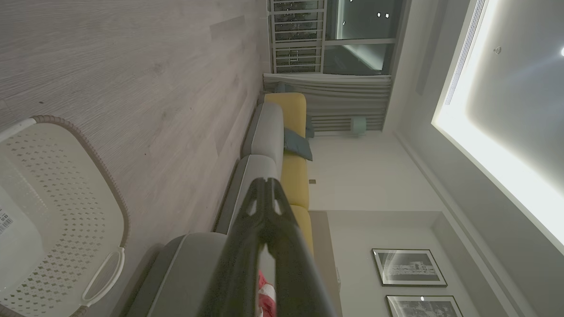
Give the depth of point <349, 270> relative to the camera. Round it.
260 centimeters
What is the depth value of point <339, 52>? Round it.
438 centimeters
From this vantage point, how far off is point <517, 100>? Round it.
260 centimeters
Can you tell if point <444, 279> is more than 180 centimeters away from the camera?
yes
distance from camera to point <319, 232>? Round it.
263 centimeters
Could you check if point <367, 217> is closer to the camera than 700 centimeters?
yes
